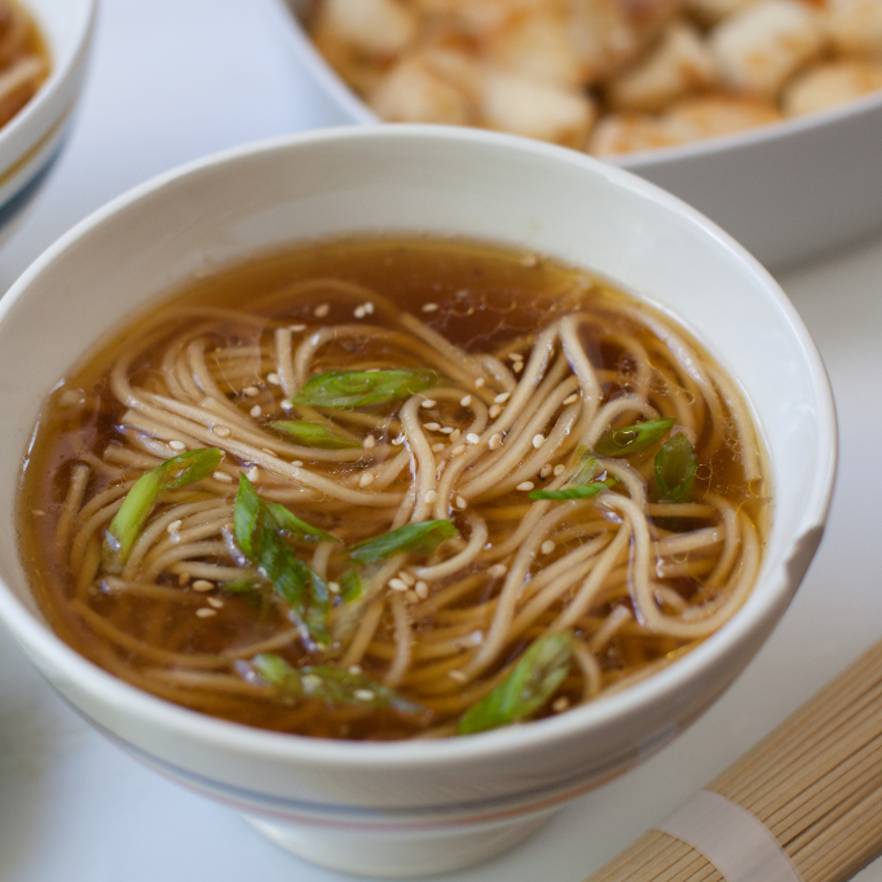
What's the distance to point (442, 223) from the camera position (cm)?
Around 33.2 cm.
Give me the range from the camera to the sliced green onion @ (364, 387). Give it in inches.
The camera is 12.6 in from the sliced green onion @ (364, 387).
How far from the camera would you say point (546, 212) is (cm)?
The depth is 31.9 cm.
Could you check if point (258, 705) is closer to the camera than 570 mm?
Yes
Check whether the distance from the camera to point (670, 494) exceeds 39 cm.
No
